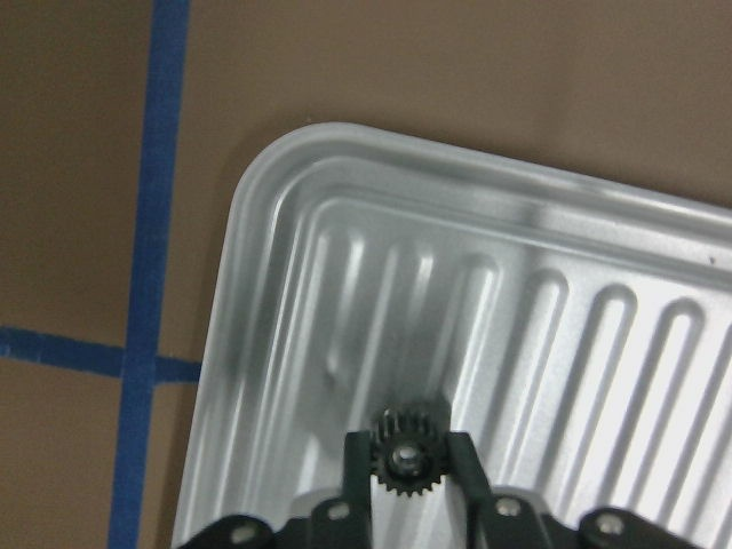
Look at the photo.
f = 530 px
Find the distance between the spot at (530,206) and the camera. Measure in centimetres. Just the number. 14.8
The spot at (626,52) nearer to the lens than the spot at (74,507)? Answer yes or no. Yes.
Depth of the spot at (692,52) from the viewer, in centimetres? Just the number. 14.2
